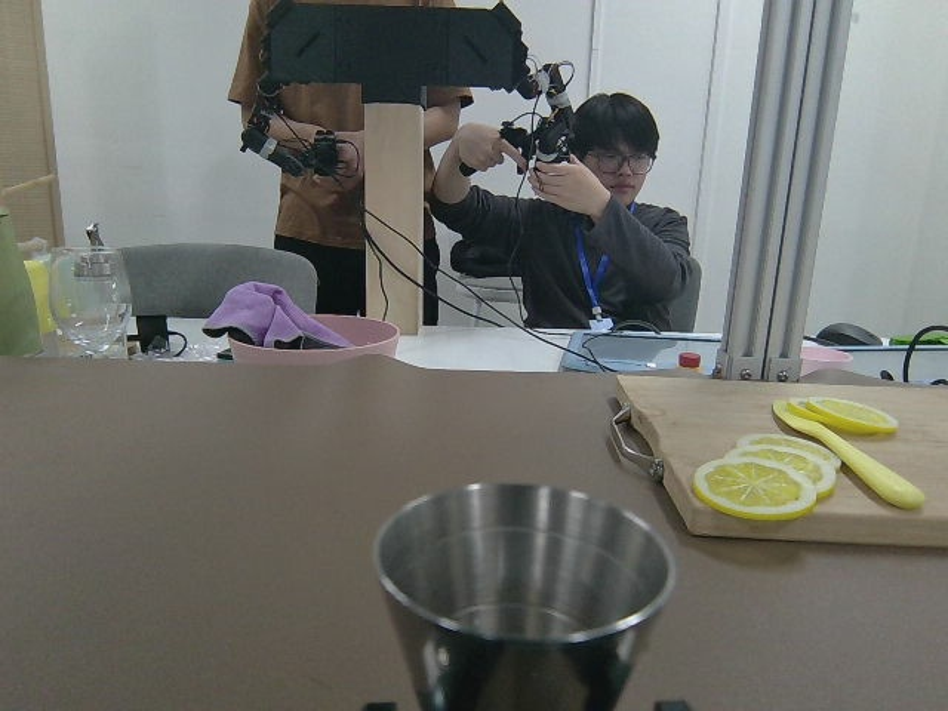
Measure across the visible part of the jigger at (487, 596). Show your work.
Actual span ≈ 4.2 cm
Edge pixels: (385, 596), (667, 596)
Apparent span = 667 − 385 = 282 px
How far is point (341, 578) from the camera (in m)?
0.308
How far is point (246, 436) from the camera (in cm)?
46.8
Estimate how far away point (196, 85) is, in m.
2.294
